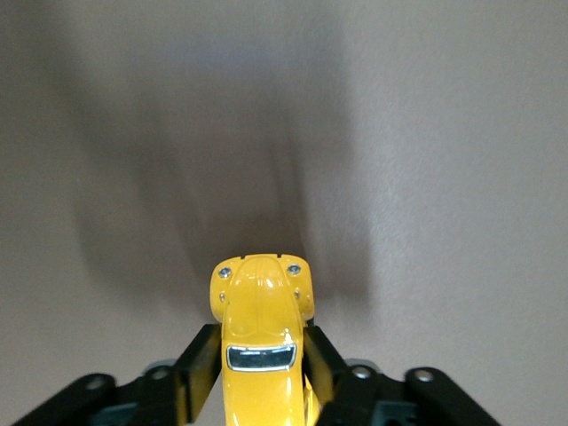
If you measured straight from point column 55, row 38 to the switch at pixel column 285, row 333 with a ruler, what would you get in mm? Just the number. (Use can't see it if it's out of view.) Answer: can't see it
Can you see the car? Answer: Yep.
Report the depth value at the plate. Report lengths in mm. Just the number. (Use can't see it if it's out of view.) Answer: can't see it
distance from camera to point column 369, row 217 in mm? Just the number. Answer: 157
